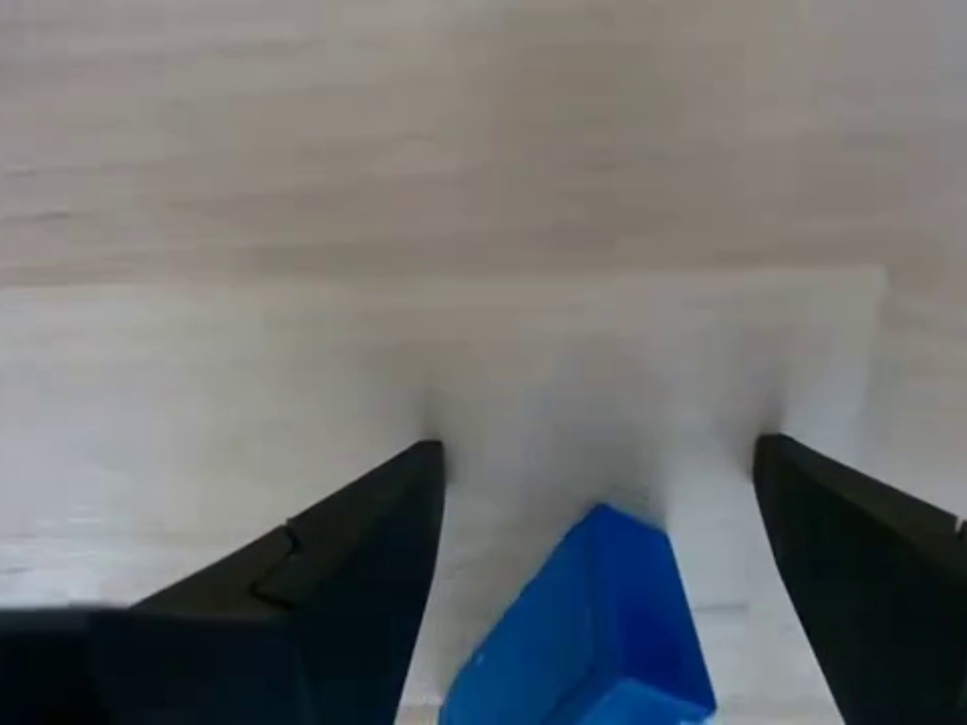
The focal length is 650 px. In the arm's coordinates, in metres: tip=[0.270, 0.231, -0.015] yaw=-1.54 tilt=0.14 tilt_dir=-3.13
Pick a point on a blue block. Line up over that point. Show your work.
Blue block: pixel (589, 657)
Going straight down, the gripper lands at: (612, 466)
Offset right in the image ≈ -0.004 m
Offset up in the image ≈ -0.011 m
Image right, in the arm's axes = (cos(yaw), sin(yaw)) = (cos(-1.54), sin(-1.54)) = (0.031, -1.000)
Image up, in the arm's axes = (-sin(yaw), cos(yaw)) = (1.000, 0.031)
Move = offset right × image right + offset up × image up = -0.004 × (0.031, -1.000) + (-0.011) × (1.000, 0.031) = (-0.011, 0.004) m
New position = tip + move = (0.270, 0.231) + (-0.011, 0.004) = (0.259, 0.235) m
Distance to move = √((-0.011)² + 0.004²) = 0.012 m
Lined up before the move (within 0.02 m)? 0.012 < 0.02, so yes
